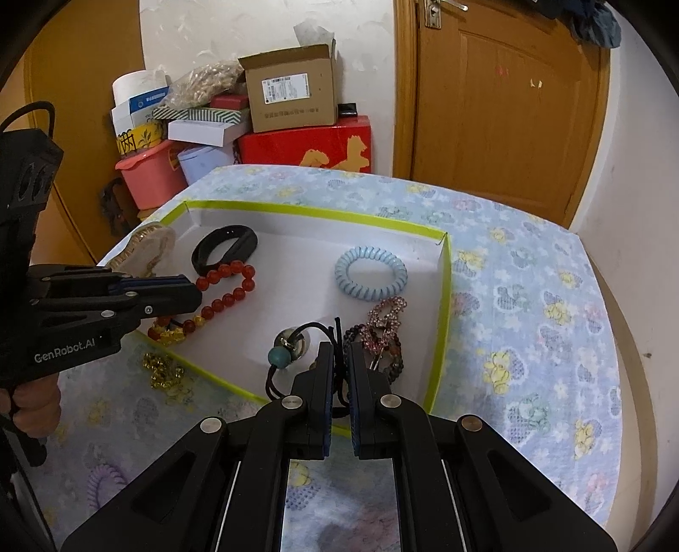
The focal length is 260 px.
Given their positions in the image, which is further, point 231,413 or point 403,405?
point 231,413

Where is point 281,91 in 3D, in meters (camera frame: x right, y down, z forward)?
(-0.154, -0.532, 0.564)

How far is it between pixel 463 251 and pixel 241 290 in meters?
0.191

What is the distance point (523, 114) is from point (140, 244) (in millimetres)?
1073

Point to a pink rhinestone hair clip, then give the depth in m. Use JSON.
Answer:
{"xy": [384, 320], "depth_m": 0.157}

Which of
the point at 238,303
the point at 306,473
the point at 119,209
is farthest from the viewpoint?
the point at 119,209

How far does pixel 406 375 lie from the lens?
142 millimetres

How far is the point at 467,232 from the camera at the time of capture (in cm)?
23.6

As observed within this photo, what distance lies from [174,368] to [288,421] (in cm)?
13.1

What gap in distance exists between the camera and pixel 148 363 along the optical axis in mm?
151

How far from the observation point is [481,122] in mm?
655

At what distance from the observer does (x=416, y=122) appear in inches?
28.13

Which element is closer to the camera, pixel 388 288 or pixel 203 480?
pixel 203 480

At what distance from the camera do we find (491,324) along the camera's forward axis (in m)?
0.163

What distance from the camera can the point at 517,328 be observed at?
0.157 meters

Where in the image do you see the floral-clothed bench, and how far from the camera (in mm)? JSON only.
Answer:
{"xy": [530, 297], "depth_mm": 175}

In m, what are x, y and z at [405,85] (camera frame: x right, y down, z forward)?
(0.213, -0.627, 0.627)

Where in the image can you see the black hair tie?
(296, 335)

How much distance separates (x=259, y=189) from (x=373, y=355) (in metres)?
0.276

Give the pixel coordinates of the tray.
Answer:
(322, 208)

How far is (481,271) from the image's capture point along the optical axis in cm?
19.8
